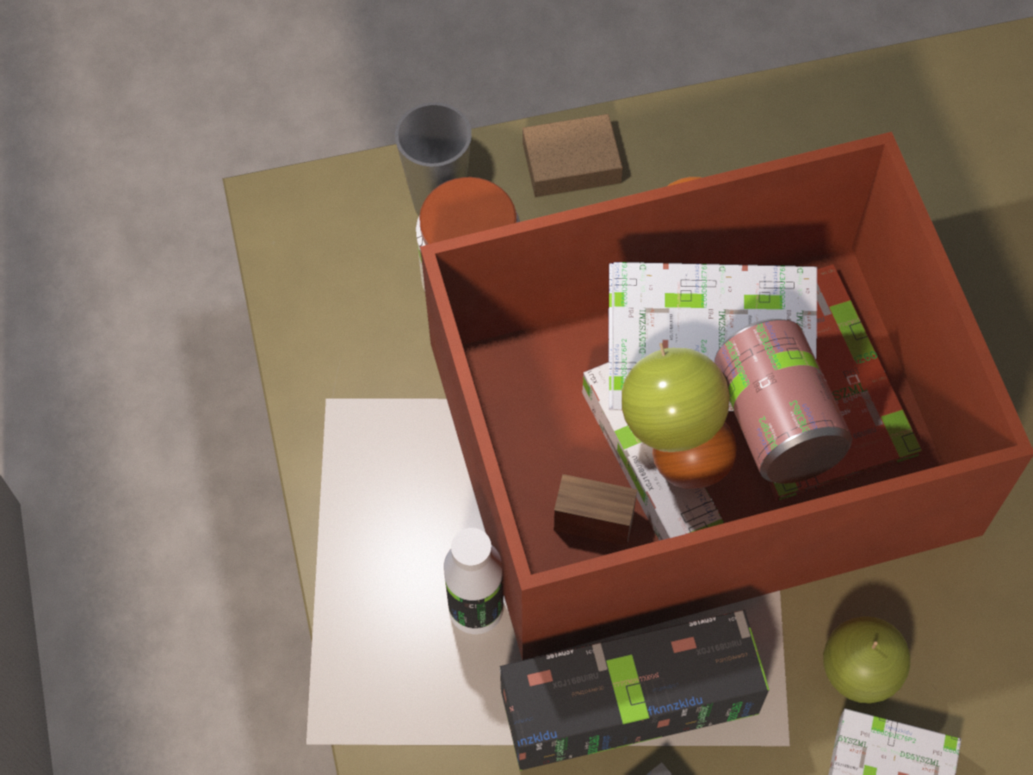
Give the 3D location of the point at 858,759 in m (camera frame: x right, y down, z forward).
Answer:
(0.265, 0.288, 1.379)

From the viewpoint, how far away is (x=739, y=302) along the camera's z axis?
1.432 meters

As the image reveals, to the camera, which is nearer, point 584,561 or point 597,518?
point 584,561

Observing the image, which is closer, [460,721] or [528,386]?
[460,721]

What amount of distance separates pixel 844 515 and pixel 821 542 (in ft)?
0.170

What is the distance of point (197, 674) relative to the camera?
208.7cm

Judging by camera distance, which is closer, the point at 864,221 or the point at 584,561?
the point at 584,561

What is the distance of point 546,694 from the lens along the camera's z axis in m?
1.359

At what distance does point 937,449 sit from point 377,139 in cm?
112.1

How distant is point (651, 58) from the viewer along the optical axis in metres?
2.469

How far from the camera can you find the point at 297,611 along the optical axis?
2.121m

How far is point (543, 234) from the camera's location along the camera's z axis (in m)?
1.436

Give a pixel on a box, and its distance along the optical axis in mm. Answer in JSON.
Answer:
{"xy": [633, 689], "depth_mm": 1360}

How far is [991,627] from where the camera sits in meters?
1.455

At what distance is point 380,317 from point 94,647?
2.429 ft

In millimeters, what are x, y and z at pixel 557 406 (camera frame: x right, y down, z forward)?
(35, 16, 1541)

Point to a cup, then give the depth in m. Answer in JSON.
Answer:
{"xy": [432, 144], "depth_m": 1.593}

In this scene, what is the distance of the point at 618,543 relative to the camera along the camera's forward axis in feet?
4.868

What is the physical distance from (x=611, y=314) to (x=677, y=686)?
0.974ft
